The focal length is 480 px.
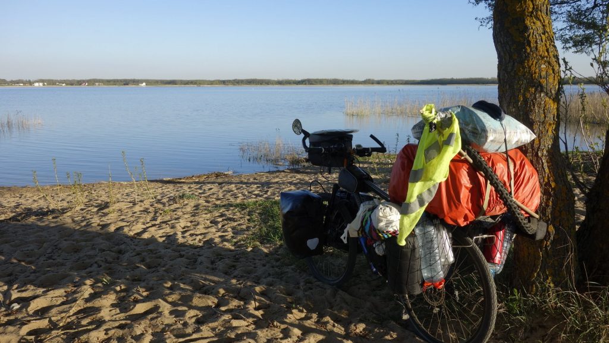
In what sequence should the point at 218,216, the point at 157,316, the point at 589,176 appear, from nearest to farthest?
1. the point at 157,316
2. the point at 218,216
3. the point at 589,176

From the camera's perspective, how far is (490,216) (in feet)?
9.64

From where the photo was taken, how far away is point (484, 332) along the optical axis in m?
2.98

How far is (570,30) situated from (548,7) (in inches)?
245

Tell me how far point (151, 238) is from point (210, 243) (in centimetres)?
80

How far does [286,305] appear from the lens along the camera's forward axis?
3873 millimetres

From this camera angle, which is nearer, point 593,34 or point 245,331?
point 245,331

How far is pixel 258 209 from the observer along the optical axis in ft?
23.7

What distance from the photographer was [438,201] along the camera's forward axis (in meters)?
2.83

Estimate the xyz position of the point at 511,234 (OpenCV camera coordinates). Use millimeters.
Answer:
(1386, 422, 3219)

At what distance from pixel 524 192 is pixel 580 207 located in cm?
428

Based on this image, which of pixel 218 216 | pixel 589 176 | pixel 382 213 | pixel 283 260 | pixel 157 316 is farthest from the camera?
pixel 589 176

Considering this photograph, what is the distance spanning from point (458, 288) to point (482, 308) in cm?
24

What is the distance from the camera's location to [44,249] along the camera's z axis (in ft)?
17.9

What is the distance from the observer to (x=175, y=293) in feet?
13.0

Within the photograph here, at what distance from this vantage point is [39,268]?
191 inches

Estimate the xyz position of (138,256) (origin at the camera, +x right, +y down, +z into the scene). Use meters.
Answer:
(-1.79, 0.92, 5.20)

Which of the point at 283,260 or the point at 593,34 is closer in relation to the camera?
the point at 283,260

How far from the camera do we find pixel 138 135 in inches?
891

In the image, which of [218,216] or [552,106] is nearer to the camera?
[552,106]

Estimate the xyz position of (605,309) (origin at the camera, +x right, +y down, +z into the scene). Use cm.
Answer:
(203, 93, 326)

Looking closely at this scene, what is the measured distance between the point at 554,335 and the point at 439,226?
1108 mm

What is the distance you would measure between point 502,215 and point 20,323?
339 cm
